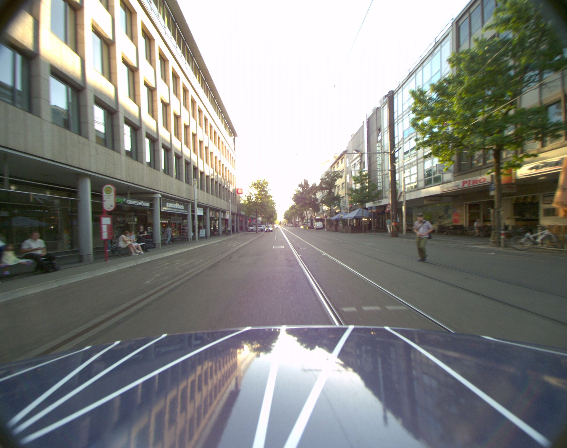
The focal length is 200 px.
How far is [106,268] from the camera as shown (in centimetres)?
771

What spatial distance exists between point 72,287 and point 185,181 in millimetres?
14023

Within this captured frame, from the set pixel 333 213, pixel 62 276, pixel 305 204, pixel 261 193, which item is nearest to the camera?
pixel 62 276

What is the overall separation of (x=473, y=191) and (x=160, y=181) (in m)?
22.3

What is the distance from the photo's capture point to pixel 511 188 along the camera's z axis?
11.8 metres

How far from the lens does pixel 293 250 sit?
12.6 metres

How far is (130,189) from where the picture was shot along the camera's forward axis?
37.7 ft

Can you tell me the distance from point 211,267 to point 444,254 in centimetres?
1043

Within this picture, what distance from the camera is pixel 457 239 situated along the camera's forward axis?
547 inches

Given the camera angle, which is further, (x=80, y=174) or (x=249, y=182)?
(x=249, y=182)

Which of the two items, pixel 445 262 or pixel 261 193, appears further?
pixel 261 193

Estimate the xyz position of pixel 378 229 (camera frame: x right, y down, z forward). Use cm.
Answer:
(1410, 53, 2973)

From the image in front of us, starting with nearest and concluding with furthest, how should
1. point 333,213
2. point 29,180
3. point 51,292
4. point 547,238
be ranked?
point 51,292 → point 547,238 → point 29,180 → point 333,213

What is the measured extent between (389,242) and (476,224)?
6.10m

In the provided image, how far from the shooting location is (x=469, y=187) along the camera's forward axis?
40.8 feet

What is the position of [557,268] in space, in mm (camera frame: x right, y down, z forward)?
(8247, 1290, 6022)

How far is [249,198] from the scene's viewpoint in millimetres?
40136

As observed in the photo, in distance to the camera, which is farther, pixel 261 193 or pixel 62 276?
pixel 261 193

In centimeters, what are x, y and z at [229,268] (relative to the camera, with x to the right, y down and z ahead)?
(-224, 168, 803)

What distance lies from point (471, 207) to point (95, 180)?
24.4 meters

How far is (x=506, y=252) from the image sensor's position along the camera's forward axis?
8.64 meters

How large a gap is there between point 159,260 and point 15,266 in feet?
14.8

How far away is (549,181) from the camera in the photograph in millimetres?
10507
